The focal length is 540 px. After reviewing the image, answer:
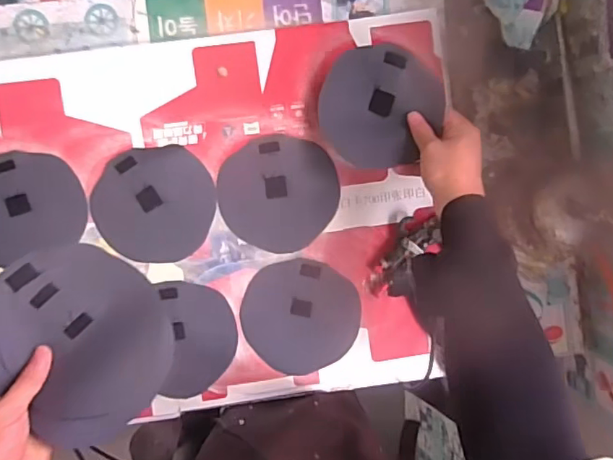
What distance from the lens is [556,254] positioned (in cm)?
60.7

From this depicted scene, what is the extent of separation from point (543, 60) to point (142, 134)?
52.5 centimetres

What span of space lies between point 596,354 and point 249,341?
47.8 centimetres

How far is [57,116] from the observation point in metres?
0.657

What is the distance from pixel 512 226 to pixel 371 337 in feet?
0.744

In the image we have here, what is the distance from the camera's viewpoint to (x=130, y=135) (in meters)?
0.665

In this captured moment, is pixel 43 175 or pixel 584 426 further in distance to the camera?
pixel 584 426

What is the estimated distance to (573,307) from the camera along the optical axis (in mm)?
731

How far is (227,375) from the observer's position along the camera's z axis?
27.42 inches

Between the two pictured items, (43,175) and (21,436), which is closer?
(21,436)

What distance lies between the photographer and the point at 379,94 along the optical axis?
0.633m

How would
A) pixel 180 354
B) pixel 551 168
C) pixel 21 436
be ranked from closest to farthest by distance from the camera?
pixel 21 436
pixel 551 168
pixel 180 354

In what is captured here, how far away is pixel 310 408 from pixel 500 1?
0.555 m

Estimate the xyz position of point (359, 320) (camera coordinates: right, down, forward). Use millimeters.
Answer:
(70, 118, 706)

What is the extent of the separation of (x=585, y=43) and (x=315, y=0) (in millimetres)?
339

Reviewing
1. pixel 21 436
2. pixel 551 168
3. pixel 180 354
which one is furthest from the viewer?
pixel 180 354

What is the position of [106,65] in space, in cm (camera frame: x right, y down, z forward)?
(-24.6, -20.2, 66.2)

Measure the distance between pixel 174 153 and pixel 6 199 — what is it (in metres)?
0.211

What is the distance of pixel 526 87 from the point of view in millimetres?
691

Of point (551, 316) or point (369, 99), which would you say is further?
point (551, 316)

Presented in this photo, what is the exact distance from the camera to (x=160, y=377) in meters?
0.551

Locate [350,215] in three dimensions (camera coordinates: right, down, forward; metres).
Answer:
(0.057, -0.018, 0.695)

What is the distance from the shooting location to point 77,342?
1.705 feet
